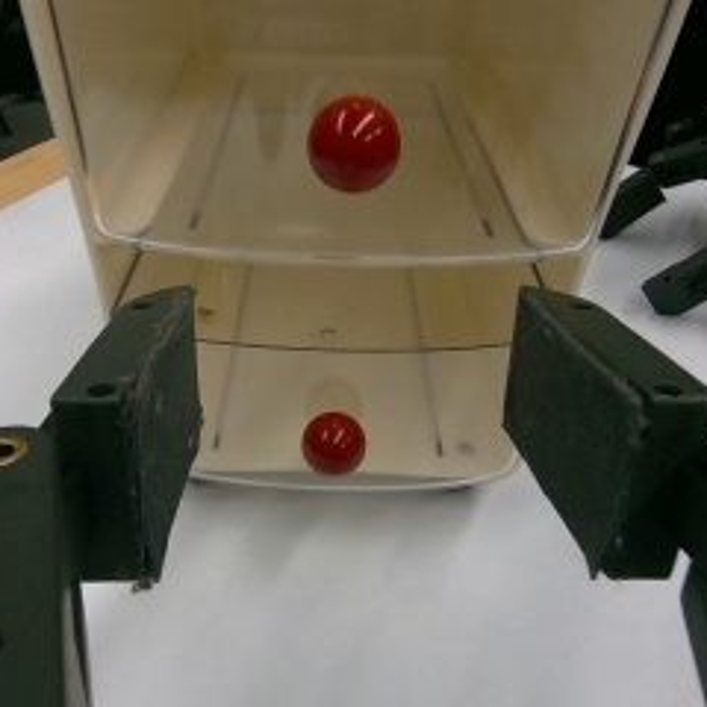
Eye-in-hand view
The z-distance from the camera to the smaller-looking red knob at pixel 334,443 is 168 mm.
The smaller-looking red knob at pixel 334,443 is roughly 16 mm across.
